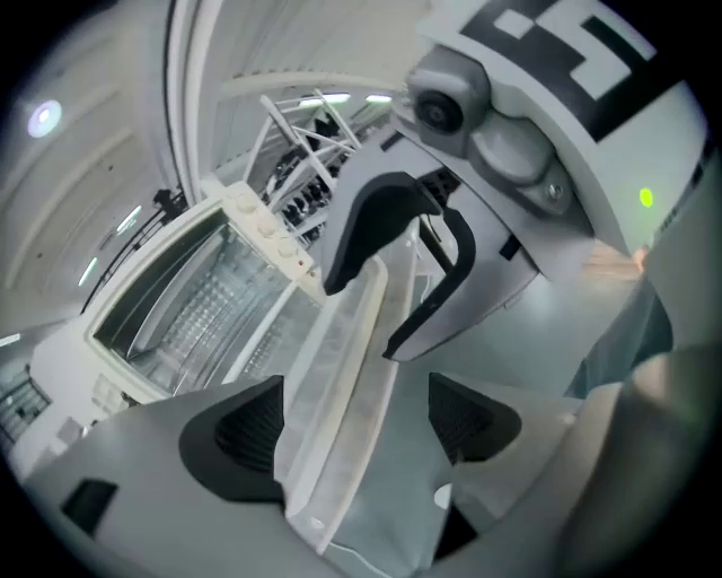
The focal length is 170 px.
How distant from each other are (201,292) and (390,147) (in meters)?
0.56

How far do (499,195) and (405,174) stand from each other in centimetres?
5.1

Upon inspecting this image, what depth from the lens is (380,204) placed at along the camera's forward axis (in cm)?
10.6

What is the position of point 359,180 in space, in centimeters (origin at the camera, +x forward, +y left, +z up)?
(9.9, 0.0, 7.1)

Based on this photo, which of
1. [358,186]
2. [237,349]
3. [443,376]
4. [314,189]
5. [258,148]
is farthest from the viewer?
[314,189]

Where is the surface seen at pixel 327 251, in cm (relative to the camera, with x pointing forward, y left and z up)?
(12.1, 2.3, 2.9)

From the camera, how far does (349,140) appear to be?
119.7cm

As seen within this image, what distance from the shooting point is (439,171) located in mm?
77

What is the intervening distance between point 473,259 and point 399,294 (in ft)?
0.38

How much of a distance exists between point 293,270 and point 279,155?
2.04 meters

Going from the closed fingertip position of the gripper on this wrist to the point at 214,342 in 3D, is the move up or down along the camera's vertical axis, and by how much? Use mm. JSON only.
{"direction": "down", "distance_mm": 94}

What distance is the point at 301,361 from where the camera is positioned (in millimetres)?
206

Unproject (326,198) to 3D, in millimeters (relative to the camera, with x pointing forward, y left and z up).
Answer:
(2006, 424, 1182)

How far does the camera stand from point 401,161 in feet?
0.28

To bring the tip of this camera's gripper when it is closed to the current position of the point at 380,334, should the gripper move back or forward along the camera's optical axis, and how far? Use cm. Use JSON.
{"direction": "forward", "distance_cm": 5.8}

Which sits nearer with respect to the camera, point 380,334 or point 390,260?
point 380,334

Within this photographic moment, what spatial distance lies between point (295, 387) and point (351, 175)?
0.22 meters

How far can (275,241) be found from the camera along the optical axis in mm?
334

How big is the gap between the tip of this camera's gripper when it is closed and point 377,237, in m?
0.09

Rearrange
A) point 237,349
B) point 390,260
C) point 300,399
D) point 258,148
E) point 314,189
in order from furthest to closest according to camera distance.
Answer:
point 314,189
point 258,148
point 237,349
point 390,260
point 300,399

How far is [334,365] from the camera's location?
6.76 inches

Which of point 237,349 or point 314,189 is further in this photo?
point 314,189

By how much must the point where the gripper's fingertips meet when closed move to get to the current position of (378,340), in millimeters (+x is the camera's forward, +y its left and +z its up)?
(55, -11, 4)

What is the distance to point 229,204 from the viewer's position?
26.2 centimetres

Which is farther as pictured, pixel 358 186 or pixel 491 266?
pixel 358 186

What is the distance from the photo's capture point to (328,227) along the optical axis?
0.380 feet

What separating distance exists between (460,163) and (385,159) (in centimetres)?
4.4
